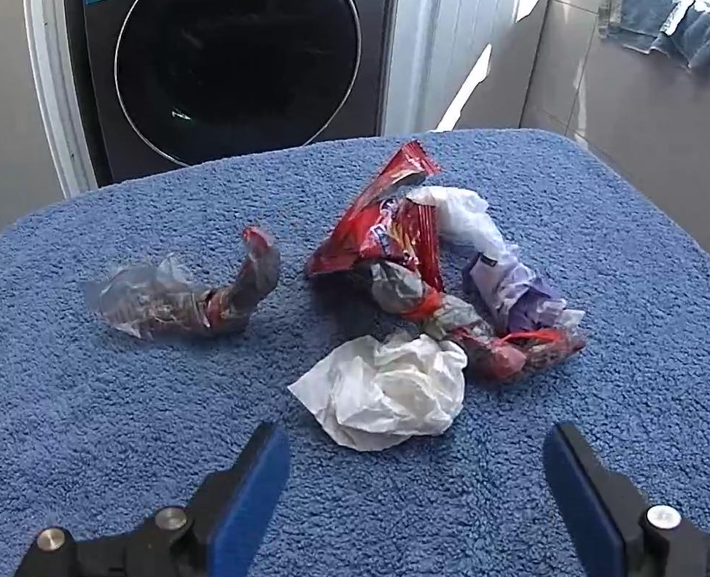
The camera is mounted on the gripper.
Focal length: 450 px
Which is at less depth: the spot at pixel <119, 258> or the spot at pixel <151, 479>? Tell me briefly.
The closer one is the spot at pixel <151, 479>.
Which is at less depth: the spot at pixel <410, 103> or the spot at pixel <323, 337>? Tell me briefly.
The closer one is the spot at pixel <323, 337>.
Which is at less depth: the spot at pixel <684, 513> or the spot at pixel <415, 207>? Tell me briefly.
The closer one is the spot at pixel <684, 513>.
